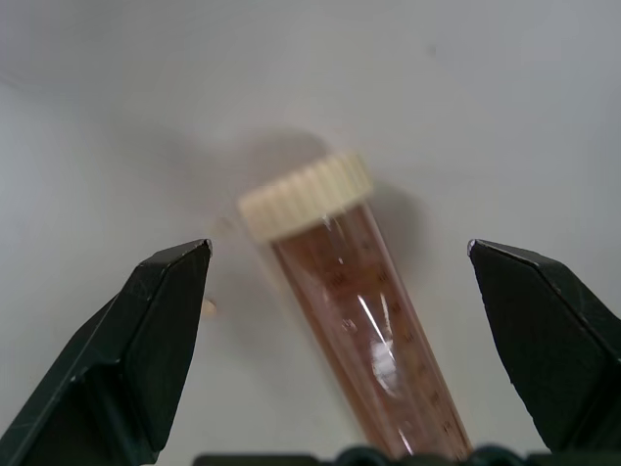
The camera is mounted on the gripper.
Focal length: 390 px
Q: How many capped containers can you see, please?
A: Just one.
Q: Is the spot at pixel (538, 384) less than 0.1 m away from where the picture was taken? (yes/no)
A: Yes
Q: Distance from the spot at pixel (575, 412) to the spot at pixel (406, 350)? Report lengths in m. A rough figure will do. Digits only.
A: 0.05
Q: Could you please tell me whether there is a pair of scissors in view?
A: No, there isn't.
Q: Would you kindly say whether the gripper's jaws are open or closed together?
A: The gripper's jaws are open, with a gap between them.
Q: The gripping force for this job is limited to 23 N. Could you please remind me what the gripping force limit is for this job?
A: The gripping force limit is 23 N.
